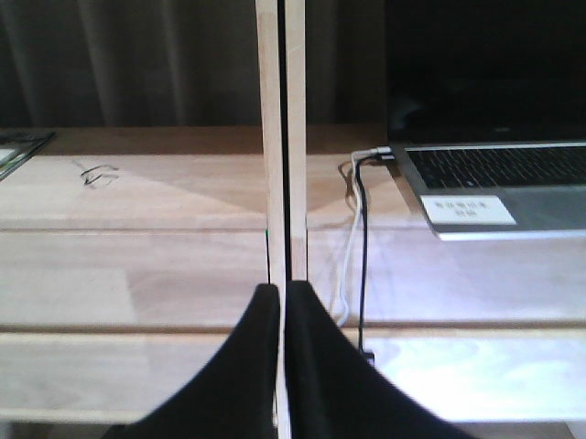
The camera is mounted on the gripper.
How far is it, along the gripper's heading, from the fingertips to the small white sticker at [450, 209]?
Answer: 0.332 meters
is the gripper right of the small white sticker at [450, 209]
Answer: No
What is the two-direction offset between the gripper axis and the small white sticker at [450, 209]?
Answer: 0.179 meters to the right / 0.111 meters down
